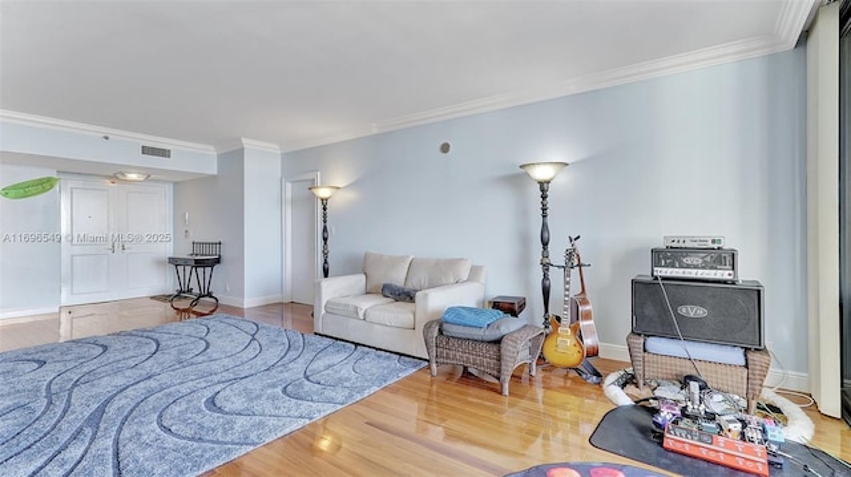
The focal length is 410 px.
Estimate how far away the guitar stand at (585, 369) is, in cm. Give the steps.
Opposite edges: (581, 362), (599, 383)
True size: about 20.9 cm
Apparent size = sqrt((599 - 581)^2 + (383 - 362)^2) = 28 px
Depth = focal length * true size / apparent size = 410 * 20.9 / 28 = 306.0 cm
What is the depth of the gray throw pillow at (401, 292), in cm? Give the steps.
Opposite edges: (380, 289), (415, 297)
True size: about 36.1 cm
Apparent size = sqrt((415 - 380)^2 + (297 - 289)^2) = 36 px
Depth = focal length * true size / apparent size = 410 * 36.1 / 36 = 411.1 cm
